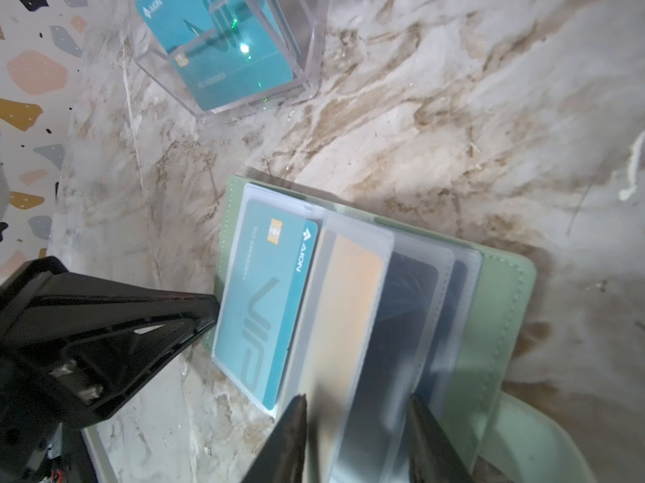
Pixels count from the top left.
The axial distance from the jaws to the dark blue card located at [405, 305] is 0.018 meters.
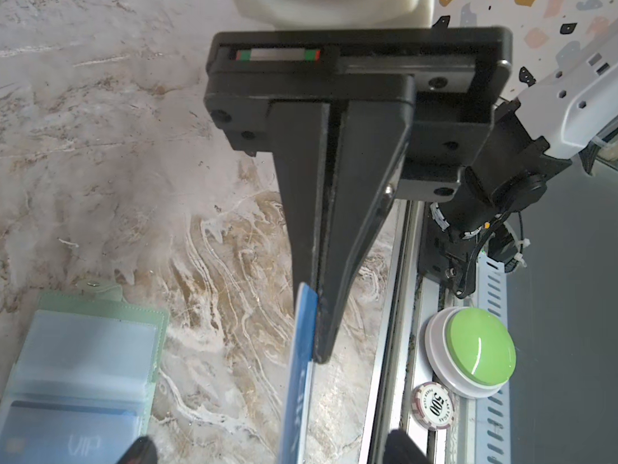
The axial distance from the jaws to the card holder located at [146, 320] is 0.202 meters.
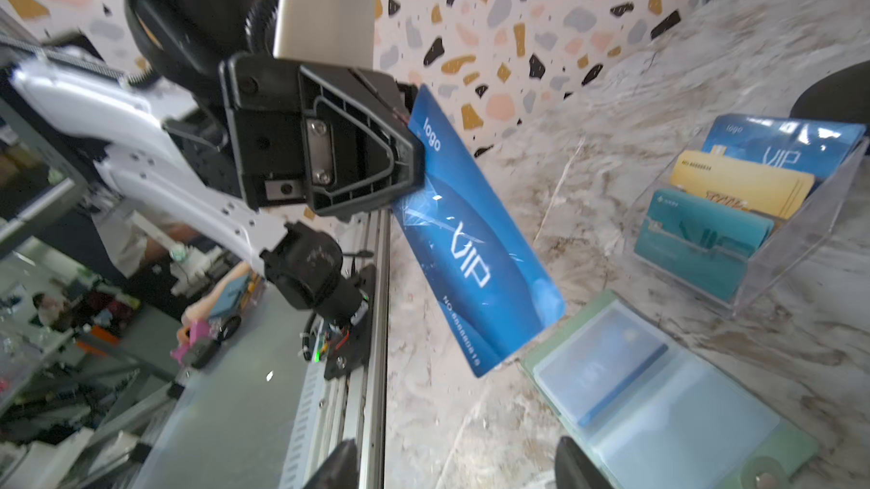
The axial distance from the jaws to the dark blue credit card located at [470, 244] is 0.037 meters.
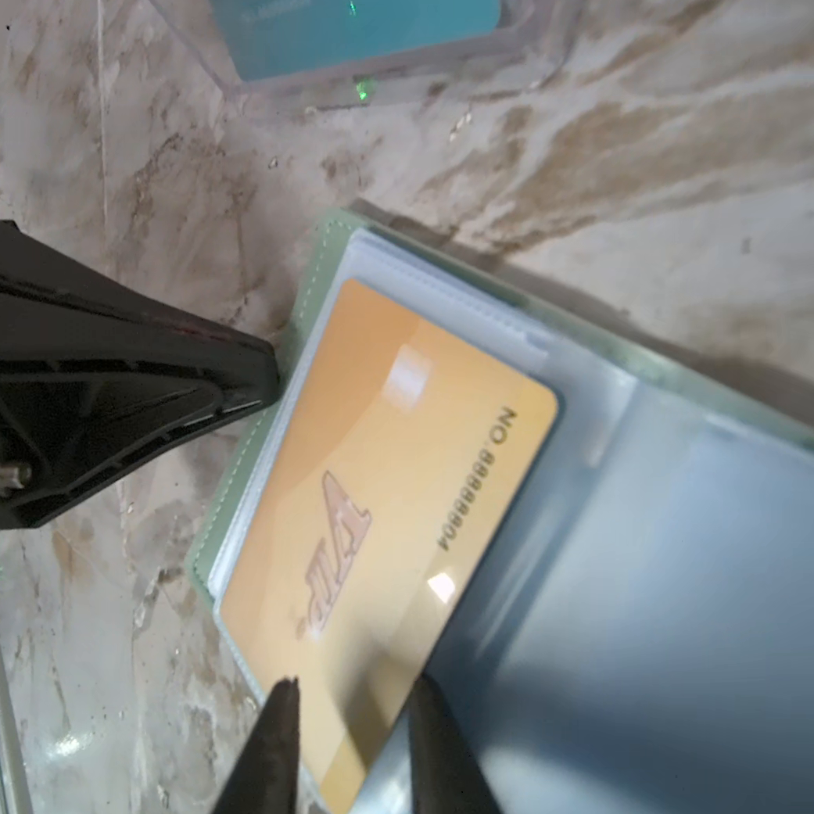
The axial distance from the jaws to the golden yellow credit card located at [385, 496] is 0.019 meters.
